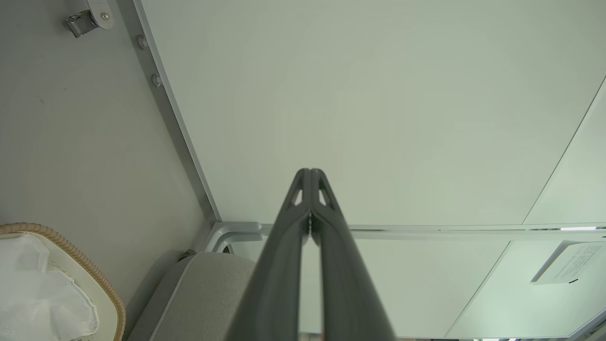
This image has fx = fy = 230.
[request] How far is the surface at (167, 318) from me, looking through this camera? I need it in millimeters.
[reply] 524 mm.
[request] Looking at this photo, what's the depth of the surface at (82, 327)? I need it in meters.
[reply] 0.354 m.
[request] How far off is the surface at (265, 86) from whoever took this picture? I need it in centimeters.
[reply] 61.7 cm.
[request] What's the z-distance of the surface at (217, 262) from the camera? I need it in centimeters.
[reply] 64.1 cm.
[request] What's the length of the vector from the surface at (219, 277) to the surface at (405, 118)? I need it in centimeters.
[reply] 64.9 cm.
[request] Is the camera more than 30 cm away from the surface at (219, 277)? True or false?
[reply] True.
